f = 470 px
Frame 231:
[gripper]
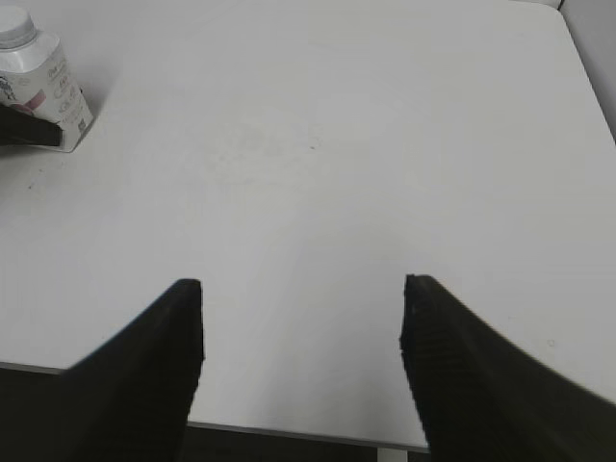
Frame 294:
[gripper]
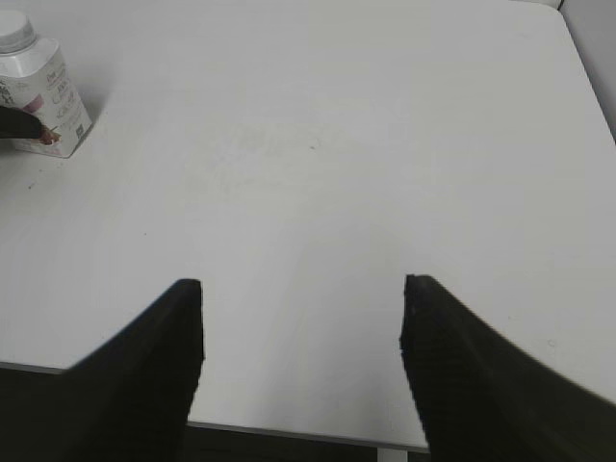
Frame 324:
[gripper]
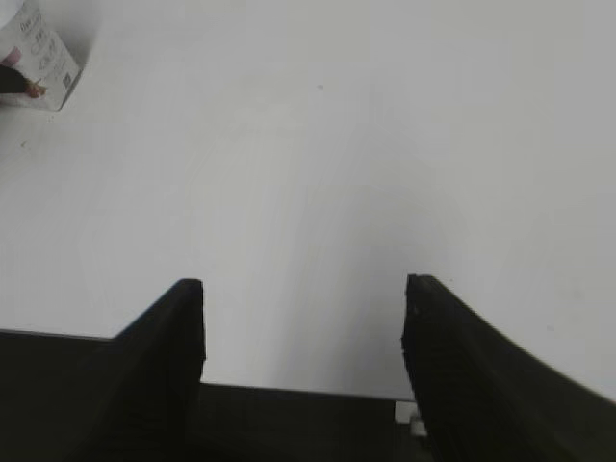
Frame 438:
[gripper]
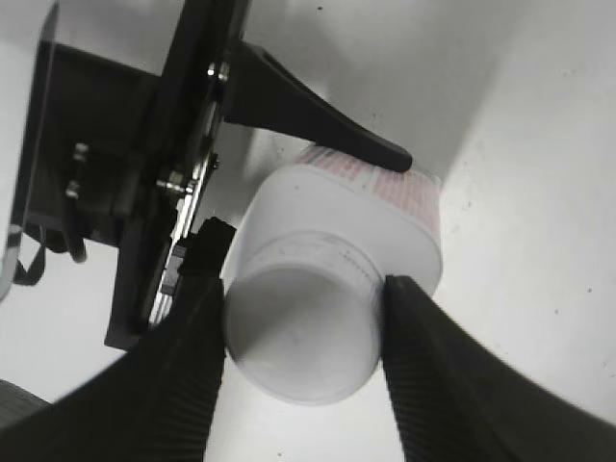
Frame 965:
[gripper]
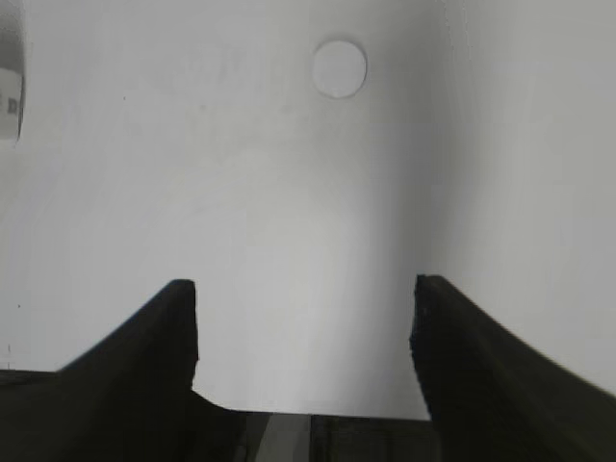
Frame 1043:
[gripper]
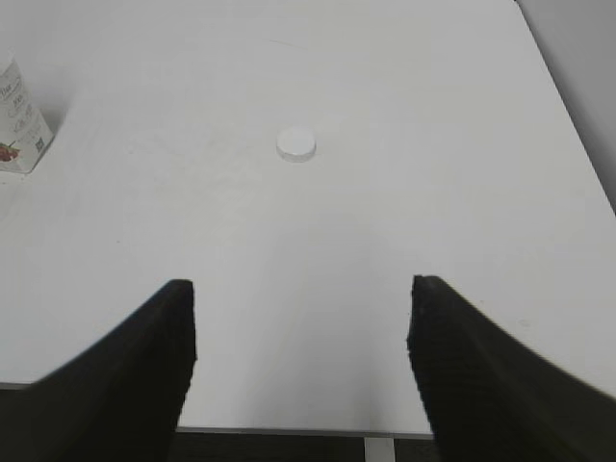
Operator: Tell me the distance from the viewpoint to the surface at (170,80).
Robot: 0.544 m.
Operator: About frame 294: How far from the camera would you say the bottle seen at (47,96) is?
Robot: 0.402 m.
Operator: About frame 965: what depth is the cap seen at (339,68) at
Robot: 0.336 m.
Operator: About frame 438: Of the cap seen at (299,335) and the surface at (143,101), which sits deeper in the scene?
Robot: The surface at (143,101).
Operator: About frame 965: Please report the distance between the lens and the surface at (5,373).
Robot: 0.396 m.
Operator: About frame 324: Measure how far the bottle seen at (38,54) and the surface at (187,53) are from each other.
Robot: 0.132 m.
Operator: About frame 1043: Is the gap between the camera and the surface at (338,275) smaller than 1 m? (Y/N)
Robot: Y.
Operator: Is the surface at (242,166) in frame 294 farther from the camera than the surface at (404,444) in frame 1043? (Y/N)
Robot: Y.
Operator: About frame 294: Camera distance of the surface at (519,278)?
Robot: 0.399 m.
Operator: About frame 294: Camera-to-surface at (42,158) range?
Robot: 0.463 m.
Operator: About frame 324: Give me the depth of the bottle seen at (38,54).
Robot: 0.375 m.
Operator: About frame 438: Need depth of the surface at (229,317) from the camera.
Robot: 0.105 m.
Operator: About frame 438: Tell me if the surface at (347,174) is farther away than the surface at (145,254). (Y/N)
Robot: N.
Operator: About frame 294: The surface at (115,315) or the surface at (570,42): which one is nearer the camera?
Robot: The surface at (115,315).
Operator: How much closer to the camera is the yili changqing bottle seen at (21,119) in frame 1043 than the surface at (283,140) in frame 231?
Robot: 0.078 m.
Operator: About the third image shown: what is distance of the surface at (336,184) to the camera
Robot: 0.392 m.
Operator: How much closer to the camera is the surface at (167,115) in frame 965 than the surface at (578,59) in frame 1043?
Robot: 0.195 m.
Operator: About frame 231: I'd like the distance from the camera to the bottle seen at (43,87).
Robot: 0.395 m.
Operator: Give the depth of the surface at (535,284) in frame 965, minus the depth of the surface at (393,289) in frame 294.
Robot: -0.052 m.
